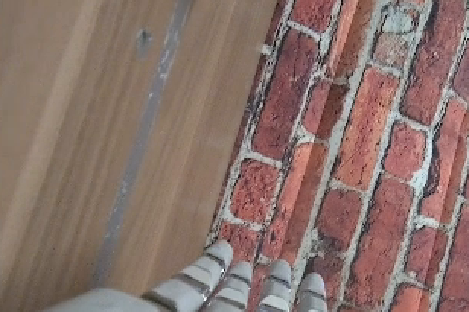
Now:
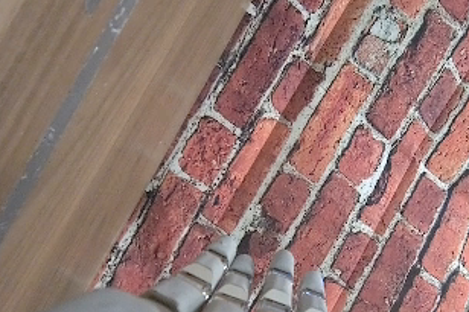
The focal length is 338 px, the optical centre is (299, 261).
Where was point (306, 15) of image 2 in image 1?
[318, 37]
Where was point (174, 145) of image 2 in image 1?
[222, 195]
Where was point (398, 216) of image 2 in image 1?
[461, 199]
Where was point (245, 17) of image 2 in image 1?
[262, 58]
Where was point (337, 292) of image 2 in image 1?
[417, 296]
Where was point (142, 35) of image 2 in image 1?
[185, 80]
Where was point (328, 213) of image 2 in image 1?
[386, 217]
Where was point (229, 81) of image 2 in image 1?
[259, 121]
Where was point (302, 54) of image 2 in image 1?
[322, 73]
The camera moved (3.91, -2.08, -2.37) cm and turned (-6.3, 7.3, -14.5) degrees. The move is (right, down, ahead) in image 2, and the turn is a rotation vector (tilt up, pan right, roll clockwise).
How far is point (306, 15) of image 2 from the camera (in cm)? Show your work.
Same point in image 1: (318, 37)
Lens distortion: small, but non-square pixels can throw off triangulation
Depth by eye ≈ 50.7 cm
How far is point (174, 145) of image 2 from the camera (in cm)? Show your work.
Same point in image 1: (222, 195)
Lens distortion: small, but non-square pixels can throw off triangulation
Depth by eye ≈ 48.6 cm
